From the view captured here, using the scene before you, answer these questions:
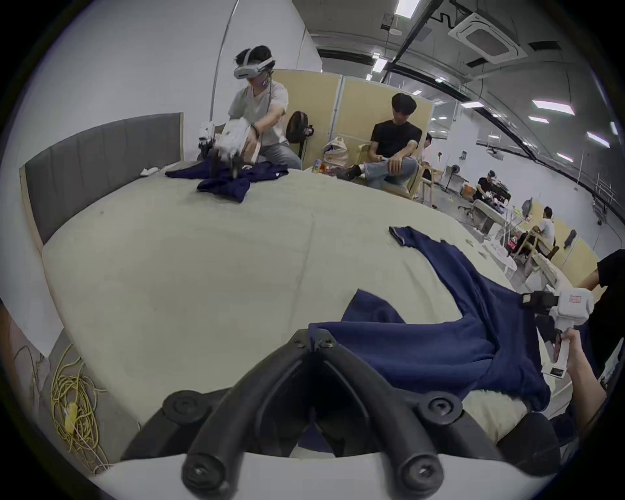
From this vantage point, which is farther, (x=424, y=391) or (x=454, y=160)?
(x=454, y=160)

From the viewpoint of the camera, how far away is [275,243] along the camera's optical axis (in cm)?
41.6

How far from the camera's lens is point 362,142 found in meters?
1.717

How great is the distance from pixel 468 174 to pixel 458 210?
393.6 cm

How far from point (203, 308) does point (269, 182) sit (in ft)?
2.155

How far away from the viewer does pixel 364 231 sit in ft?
1.757

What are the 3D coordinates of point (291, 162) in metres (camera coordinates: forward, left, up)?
(1.150, 0.141, 0.592)

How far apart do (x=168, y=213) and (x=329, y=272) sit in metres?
0.515

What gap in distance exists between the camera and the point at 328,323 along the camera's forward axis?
238 mm

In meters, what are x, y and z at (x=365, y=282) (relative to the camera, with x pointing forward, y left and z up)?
(0.360, -0.107, -0.063)

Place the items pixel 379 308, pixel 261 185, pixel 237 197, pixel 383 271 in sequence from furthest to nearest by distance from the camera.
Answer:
1. pixel 261 185
2. pixel 237 197
3. pixel 383 271
4. pixel 379 308

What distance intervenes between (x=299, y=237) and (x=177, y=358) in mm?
358

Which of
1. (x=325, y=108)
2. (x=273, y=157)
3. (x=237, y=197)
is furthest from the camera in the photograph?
(x=325, y=108)

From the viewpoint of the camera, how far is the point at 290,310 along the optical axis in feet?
0.923

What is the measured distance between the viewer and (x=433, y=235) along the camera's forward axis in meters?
0.641

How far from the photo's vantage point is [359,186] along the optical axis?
0.982 metres

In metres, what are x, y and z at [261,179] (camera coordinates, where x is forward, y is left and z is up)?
(0.774, 0.229, 0.320)

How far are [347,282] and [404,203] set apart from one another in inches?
30.32

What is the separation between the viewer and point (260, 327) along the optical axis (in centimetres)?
24.8

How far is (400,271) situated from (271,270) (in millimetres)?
292

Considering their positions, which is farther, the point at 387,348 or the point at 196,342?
the point at 387,348

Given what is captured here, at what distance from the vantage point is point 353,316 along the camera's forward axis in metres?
0.286

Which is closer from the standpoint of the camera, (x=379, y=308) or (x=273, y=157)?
(x=379, y=308)
